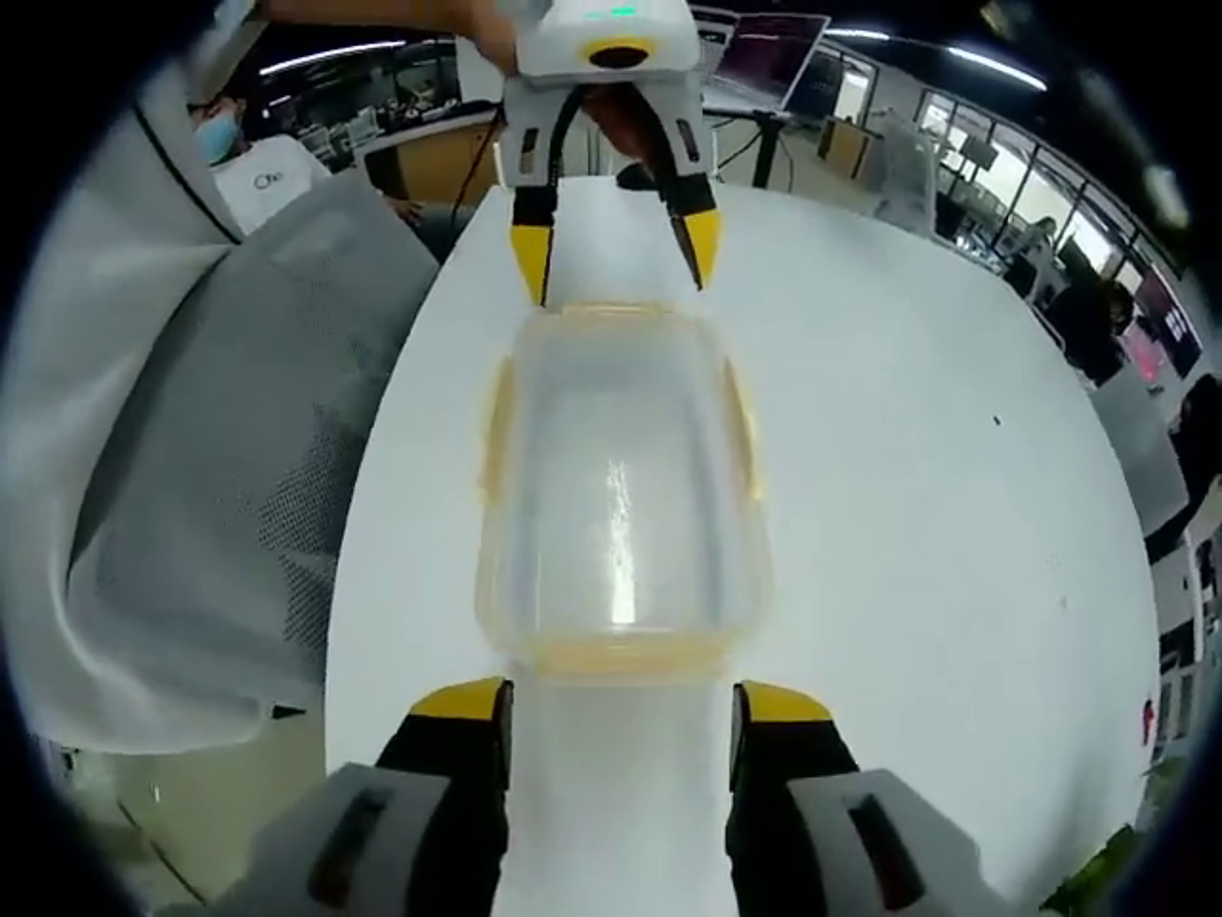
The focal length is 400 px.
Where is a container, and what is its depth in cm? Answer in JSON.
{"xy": [625, 568], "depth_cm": 21.5}
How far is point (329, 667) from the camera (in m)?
0.18
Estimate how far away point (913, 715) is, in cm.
16.5
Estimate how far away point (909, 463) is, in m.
0.25
